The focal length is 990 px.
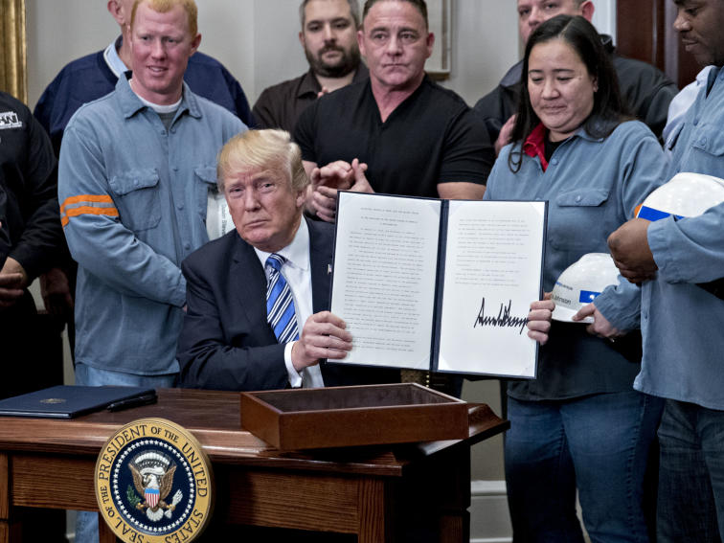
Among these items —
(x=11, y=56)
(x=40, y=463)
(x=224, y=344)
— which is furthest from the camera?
(x=11, y=56)

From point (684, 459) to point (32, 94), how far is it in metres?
3.13

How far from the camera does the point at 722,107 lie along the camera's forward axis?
2.06 m

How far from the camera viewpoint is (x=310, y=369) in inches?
94.5

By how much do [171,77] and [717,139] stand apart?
1.63 meters

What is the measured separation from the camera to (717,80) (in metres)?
2.15

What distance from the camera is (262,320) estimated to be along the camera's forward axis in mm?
2407

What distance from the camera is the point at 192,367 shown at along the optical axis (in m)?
2.38

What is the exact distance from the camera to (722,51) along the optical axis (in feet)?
6.87

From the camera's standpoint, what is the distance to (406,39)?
10.1ft

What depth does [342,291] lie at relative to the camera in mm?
2280

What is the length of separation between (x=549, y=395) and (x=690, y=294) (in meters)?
0.55

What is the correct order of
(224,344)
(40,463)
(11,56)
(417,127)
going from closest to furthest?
(40,463) < (224,344) < (417,127) < (11,56)

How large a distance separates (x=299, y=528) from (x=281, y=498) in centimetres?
6

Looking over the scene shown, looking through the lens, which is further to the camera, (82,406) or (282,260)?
(282,260)

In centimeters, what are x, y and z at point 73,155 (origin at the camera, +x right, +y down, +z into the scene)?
(-85, -34, 289)

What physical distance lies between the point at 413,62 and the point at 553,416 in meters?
1.20

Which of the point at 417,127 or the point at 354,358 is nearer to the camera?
the point at 354,358

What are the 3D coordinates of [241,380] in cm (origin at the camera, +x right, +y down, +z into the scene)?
(-28, 25, 230)

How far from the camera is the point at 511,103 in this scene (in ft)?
11.6

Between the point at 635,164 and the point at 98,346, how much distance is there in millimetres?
1619

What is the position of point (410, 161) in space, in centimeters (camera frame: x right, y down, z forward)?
(15, -34, 304)

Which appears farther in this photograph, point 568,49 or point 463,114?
point 463,114
